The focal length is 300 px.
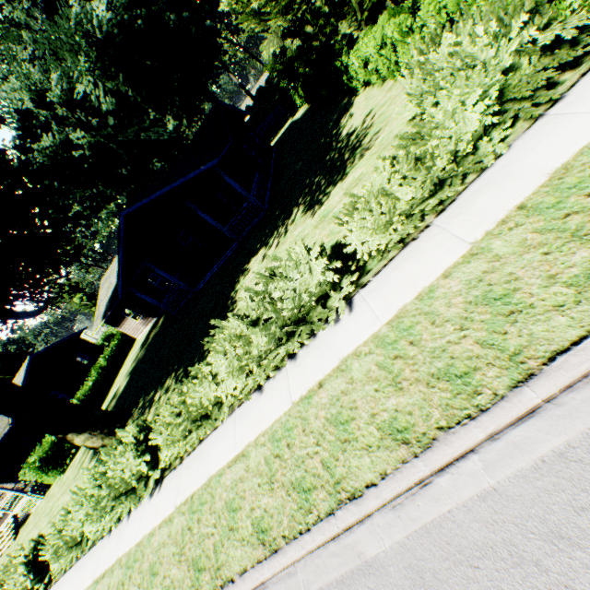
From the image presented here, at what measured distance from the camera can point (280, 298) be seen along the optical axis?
652cm

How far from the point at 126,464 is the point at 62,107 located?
3012 cm

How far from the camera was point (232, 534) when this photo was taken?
4.84 m

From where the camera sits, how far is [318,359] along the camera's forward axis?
561 cm

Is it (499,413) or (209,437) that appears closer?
(499,413)

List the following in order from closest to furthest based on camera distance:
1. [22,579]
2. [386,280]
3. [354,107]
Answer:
1. [386,280]
2. [22,579]
3. [354,107]

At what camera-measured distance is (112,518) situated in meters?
8.17

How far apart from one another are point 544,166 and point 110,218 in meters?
39.0

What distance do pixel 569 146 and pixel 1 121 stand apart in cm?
1219

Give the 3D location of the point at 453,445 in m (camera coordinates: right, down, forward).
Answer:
(1.66, 1.58, 3.10)

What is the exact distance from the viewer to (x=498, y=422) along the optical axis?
293 cm

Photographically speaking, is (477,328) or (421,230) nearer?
(477,328)

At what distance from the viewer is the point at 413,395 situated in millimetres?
3746

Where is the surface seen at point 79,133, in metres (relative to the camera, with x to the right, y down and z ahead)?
(-17.11, -12.86, 23.45)

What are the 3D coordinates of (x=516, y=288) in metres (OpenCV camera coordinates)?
(2.62, -0.08, 3.48)

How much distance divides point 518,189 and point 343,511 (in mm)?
4959

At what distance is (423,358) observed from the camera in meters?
3.92

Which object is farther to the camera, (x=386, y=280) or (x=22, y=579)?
(x=22, y=579)

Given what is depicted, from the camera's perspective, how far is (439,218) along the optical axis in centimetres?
519

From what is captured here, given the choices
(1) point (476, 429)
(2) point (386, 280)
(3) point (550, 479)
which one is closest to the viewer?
(3) point (550, 479)

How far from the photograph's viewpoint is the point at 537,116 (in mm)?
4707

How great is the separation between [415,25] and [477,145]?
529 cm

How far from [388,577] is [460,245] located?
13.8 ft
